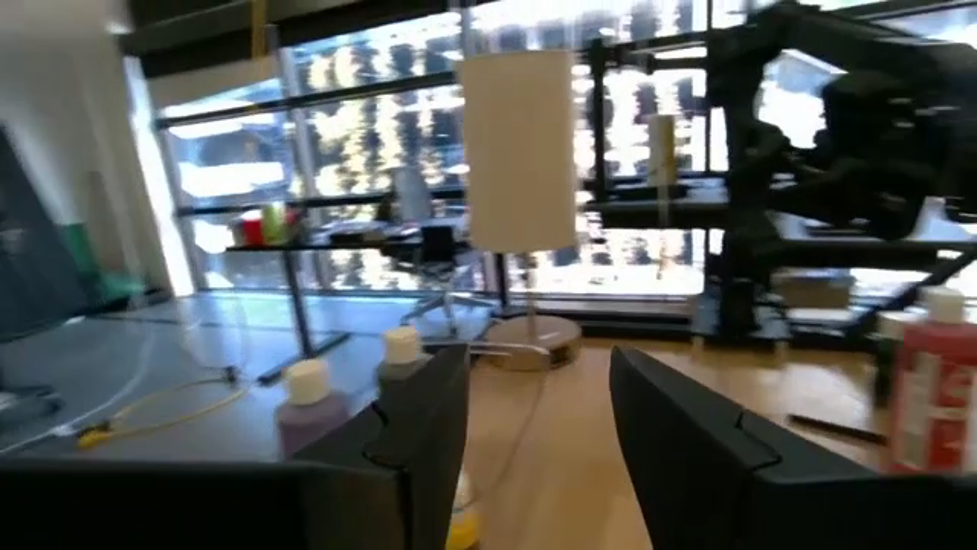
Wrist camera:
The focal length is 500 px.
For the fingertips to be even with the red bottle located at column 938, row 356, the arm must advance 9.3 in.
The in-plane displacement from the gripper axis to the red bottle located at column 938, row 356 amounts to 13.0 in to the right and 5.0 in down.
